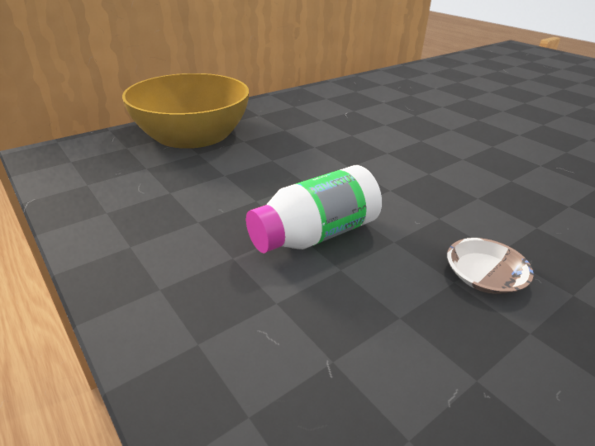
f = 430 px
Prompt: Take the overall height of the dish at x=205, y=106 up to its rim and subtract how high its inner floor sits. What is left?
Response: 1.5 in

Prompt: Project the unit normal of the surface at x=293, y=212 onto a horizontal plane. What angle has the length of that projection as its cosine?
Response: 44°

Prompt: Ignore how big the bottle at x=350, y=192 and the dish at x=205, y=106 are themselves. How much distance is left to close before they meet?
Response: 5.5 in

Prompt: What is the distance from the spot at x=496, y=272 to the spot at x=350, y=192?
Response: 4.4 in

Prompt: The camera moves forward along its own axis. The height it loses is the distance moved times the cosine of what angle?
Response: 55°

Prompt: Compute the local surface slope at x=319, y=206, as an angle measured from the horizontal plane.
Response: 46°

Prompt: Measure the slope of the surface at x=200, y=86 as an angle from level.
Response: 72°

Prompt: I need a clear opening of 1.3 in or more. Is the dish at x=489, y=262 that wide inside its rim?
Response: yes

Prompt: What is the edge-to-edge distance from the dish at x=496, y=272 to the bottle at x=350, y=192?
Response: 2.1 in

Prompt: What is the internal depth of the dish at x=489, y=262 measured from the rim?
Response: 0.3 in

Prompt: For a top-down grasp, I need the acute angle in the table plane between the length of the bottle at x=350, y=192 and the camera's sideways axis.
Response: 34°

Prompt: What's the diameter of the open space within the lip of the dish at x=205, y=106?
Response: 4.8 in

